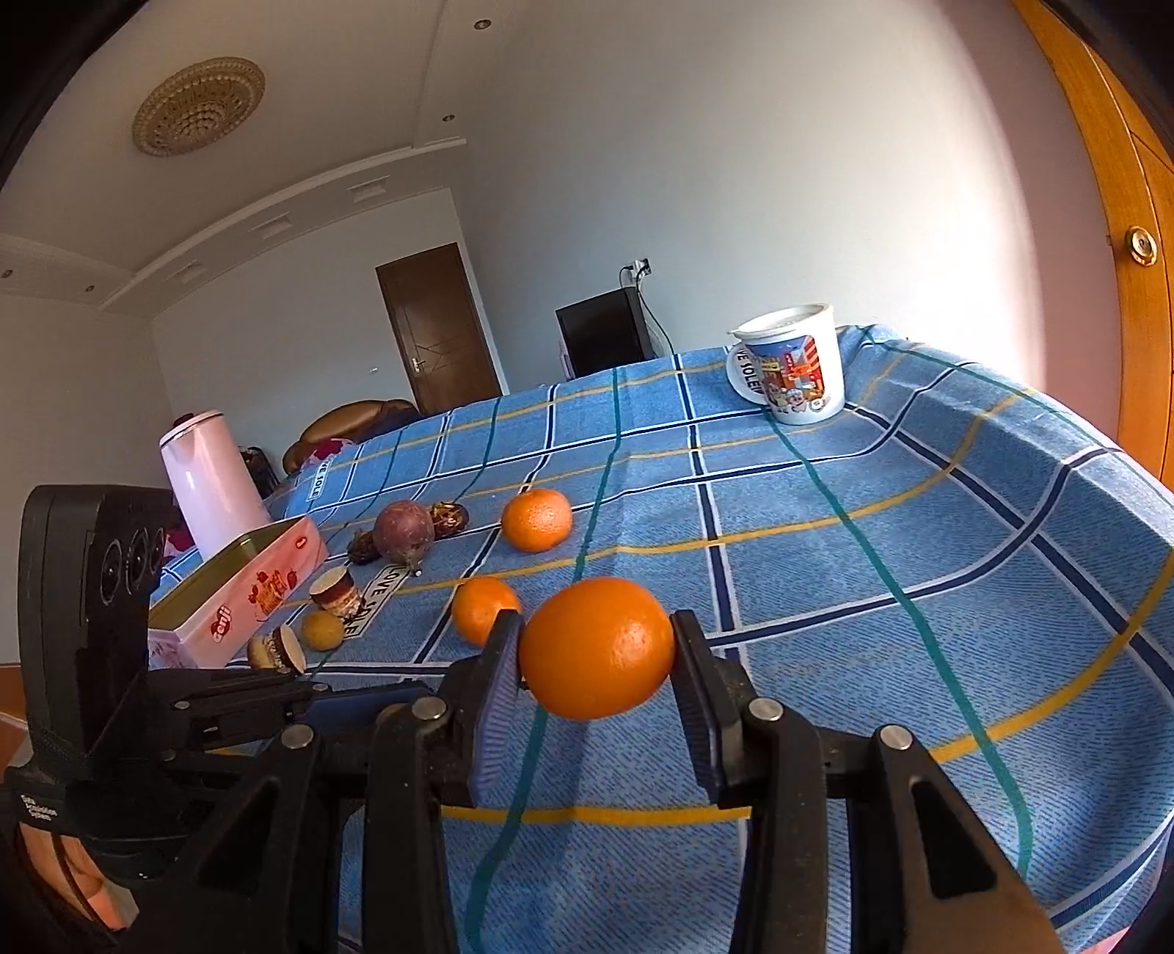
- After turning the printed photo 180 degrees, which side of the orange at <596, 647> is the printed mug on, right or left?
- Left.
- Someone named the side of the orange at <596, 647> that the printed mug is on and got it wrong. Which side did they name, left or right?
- Left.
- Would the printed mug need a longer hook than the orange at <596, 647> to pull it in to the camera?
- Yes.
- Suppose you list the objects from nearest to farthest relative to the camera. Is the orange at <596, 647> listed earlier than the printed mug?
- Yes.
